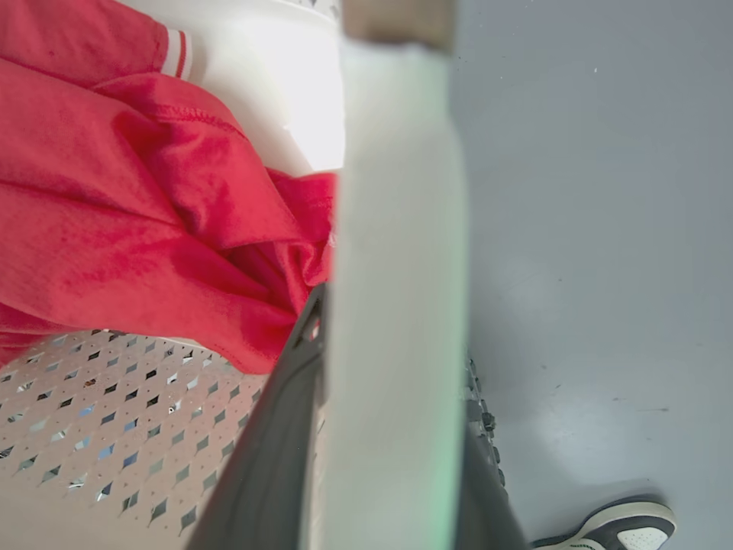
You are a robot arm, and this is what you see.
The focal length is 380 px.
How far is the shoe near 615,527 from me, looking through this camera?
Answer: Around 55.7 centimetres.
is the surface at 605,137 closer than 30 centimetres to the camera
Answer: No
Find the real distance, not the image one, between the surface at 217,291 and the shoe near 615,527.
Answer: Just about 68.4 centimetres.
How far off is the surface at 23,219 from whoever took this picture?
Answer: It's about 16.8 centimetres away.
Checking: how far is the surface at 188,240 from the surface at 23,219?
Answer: About 7.5 centimetres.
